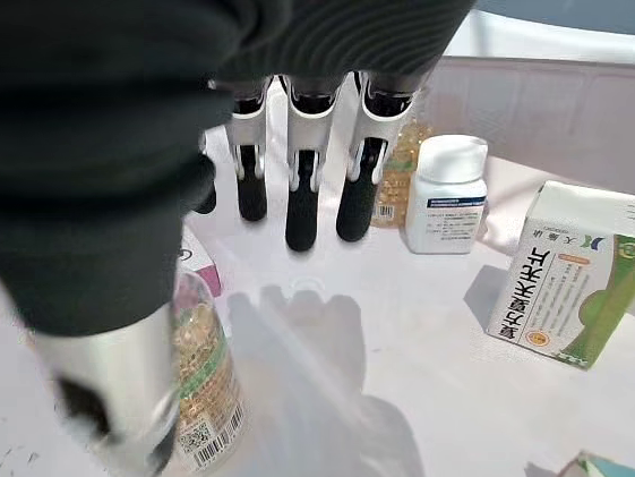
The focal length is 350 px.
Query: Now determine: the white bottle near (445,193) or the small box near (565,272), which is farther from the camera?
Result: white bottle
